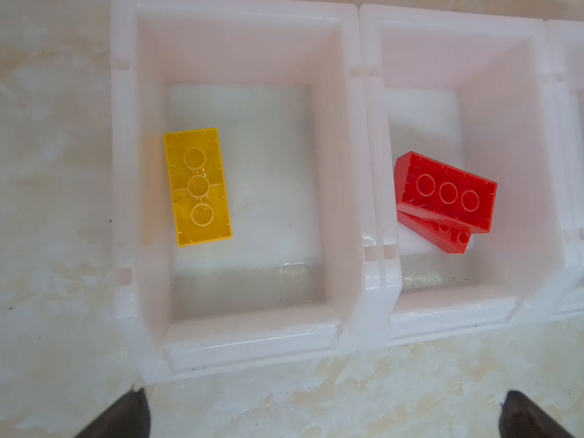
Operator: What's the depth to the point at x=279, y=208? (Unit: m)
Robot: Around 0.254 m.
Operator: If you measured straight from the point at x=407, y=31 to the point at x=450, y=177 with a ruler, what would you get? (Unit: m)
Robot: The distance is about 0.088 m.
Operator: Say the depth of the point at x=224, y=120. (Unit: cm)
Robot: Looks like 25.3 cm.
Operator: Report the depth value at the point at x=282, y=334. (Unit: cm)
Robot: Estimated at 20.6 cm.
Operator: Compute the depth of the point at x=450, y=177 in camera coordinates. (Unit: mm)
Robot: Its depth is about 225 mm.
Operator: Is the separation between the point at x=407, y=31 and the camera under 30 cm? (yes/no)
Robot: yes
